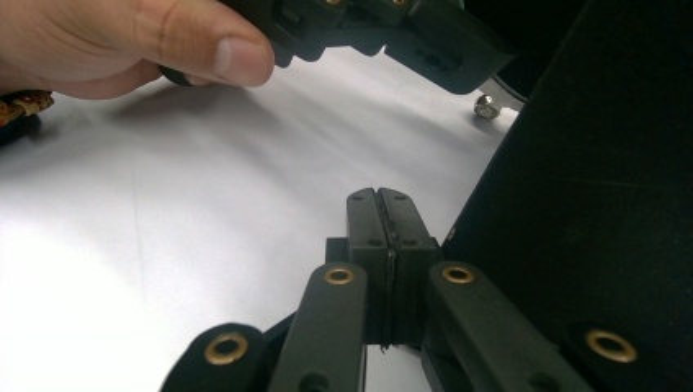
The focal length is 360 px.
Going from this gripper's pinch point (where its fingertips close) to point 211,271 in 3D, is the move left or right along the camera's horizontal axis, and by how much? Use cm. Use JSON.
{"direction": "left", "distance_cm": 5.7}

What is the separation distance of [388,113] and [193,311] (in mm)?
120

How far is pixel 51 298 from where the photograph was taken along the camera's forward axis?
0.123 metres

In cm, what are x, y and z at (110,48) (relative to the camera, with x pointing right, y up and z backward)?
(-7.4, 4.7, -11.1)

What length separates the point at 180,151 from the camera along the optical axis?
163 mm

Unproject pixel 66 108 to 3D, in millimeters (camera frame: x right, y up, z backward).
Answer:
(-147, 46, -185)

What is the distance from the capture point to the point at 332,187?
5.79 inches

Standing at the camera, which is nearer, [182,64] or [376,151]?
[182,64]

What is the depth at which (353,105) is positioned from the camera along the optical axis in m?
0.178

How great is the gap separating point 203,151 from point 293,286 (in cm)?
8.1

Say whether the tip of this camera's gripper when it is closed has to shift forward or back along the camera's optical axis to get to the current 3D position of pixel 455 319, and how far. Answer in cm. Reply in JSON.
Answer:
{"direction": "back", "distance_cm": 5.8}

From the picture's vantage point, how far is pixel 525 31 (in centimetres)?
12.0

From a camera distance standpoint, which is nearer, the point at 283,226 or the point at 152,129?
the point at 283,226

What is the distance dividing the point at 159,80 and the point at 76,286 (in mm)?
120

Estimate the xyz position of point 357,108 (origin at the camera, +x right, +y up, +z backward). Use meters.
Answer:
(0.006, 0.043, -0.176)

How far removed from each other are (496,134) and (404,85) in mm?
54

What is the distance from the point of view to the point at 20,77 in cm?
13.4

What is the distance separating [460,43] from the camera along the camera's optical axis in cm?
11.1

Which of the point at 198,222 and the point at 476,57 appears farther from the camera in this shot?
the point at 198,222

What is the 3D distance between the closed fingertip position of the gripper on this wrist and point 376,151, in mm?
53

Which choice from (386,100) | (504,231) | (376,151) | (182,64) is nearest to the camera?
(504,231)

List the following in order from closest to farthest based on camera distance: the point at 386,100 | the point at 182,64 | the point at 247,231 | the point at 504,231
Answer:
the point at 504,231 → the point at 182,64 → the point at 247,231 → the point at 386,100

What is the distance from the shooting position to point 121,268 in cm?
12.9

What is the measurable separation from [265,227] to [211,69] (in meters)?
0.060

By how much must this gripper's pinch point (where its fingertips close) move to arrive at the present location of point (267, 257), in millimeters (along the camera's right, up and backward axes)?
(-37, -16, -17)

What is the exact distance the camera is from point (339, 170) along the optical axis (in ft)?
0.501

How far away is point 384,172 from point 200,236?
0.078 metres
